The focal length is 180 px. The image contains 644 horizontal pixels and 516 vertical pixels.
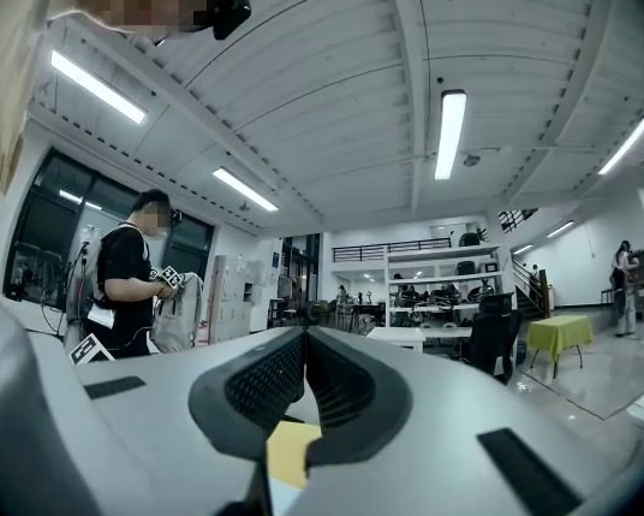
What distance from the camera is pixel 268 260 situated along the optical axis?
5033 mm

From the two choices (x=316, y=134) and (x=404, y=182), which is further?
(x=404, y=182)

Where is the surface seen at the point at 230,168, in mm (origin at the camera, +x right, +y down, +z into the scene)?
(-1428, -1375, 2409)

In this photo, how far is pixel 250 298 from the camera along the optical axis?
12.933 ft

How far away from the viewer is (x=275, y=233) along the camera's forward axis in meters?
4.437

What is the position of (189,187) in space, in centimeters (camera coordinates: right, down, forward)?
(-256.1, -133.2, 281.0)

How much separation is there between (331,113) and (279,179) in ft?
4.384

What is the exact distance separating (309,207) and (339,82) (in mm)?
2421

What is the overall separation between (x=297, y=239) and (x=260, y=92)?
4.291 m

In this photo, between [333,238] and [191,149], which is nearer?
[191,149]

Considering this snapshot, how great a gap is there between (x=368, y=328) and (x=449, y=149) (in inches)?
191.15

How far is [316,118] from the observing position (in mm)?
1618

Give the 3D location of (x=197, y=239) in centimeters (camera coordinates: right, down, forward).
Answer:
(-286.9, -36.9, 363.5)

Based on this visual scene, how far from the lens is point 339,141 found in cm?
194.1

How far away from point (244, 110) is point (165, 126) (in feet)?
3.758

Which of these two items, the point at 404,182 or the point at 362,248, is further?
the point at 362,248

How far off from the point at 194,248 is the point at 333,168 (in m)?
3.430

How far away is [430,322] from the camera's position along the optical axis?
338.8 cm

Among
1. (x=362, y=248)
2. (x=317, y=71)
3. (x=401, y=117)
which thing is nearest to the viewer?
(x=317, y=71)

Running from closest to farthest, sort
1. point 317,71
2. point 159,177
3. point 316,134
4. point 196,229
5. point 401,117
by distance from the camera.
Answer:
point 317,71 → point 401,117 → point 316,134 → point 159,177 → point 196,229

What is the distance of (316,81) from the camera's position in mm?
1199

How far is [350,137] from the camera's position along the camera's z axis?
1.886 metres

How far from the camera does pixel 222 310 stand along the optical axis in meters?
3.155
